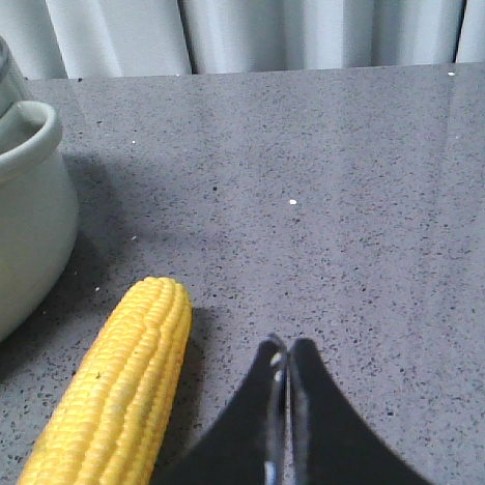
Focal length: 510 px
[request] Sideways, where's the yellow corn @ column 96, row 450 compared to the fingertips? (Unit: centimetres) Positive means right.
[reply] -7.3
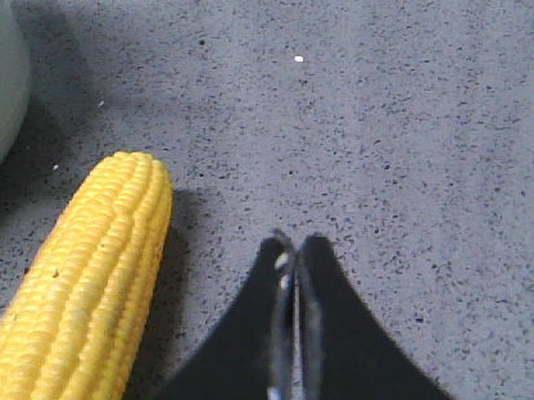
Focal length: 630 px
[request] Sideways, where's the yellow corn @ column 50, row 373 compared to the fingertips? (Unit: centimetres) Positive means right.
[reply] -7.4
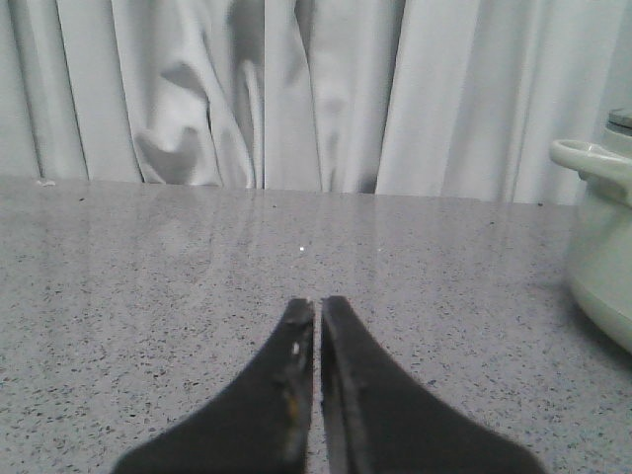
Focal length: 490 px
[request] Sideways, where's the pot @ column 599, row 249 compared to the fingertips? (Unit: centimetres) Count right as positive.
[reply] +17.4
